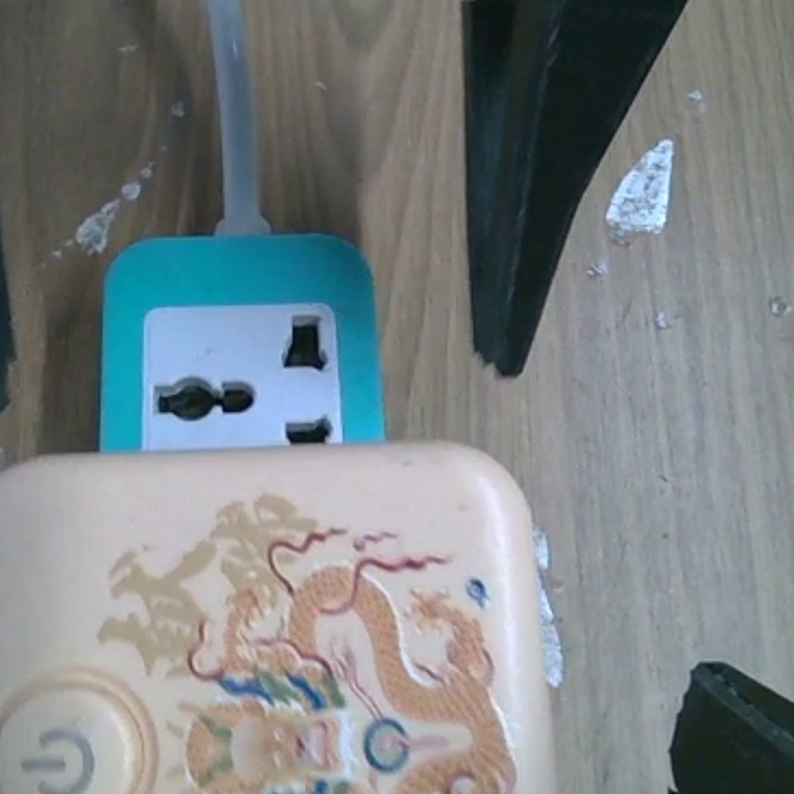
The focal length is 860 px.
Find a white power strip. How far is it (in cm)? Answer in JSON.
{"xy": [236, 376], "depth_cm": 14.9}
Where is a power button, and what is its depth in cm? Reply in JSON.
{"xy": [73, 747], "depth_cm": 7.3}
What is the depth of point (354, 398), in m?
0.149
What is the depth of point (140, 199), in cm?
19.2
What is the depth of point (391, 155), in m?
0.198
